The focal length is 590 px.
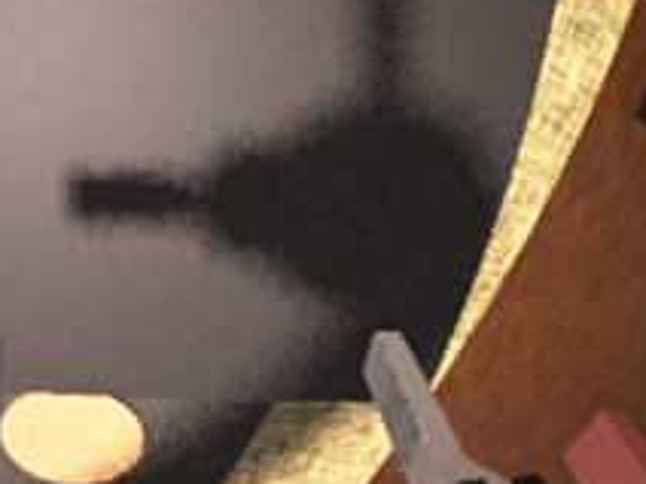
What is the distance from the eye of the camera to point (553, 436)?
2.016 m

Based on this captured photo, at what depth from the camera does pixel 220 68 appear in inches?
8.43

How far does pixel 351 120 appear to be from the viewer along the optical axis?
0.784 feet

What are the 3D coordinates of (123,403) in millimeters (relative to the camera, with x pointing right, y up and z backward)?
(-118, -98, -331)

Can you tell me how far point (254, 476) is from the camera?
39.9 cm

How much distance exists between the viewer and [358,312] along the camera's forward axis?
11.32 inches

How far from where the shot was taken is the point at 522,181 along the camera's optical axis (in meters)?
0.334

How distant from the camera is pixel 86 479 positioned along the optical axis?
0.354 metres

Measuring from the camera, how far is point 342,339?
294 mm
